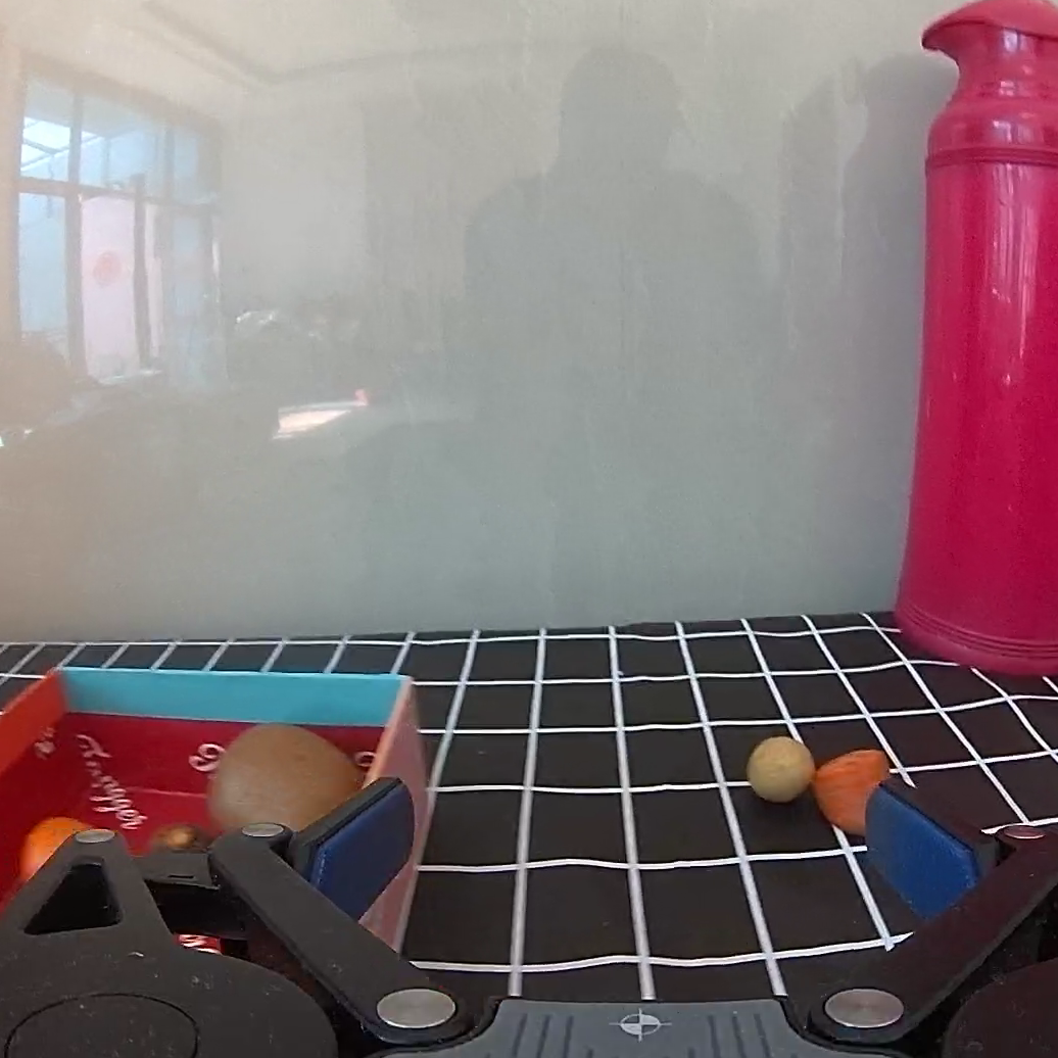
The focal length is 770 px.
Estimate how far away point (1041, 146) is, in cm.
29.6
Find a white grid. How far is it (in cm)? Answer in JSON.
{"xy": [602, 819], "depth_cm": 28.5}
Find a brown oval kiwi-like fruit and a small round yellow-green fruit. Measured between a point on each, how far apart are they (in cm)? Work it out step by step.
Brown oval kiwi-like fruit: at (285, 780), depth ≈ 22.8 cm
Small round yellow-green fruit: at (780, 770), depth ≈ 28.1 cm
Difference in the image plane ≈ 17.0 cm
Depth difference = 28.1 - 22.8 = 5.3 cm
Straight-line distance = √(difference in the image plane² + depth difference²) = √(17.0² + 5.3²) = 17.8 cm
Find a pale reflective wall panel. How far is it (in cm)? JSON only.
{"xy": [438, 308], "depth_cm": 41.9}
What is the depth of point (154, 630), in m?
0.469
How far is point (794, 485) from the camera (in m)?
0.473
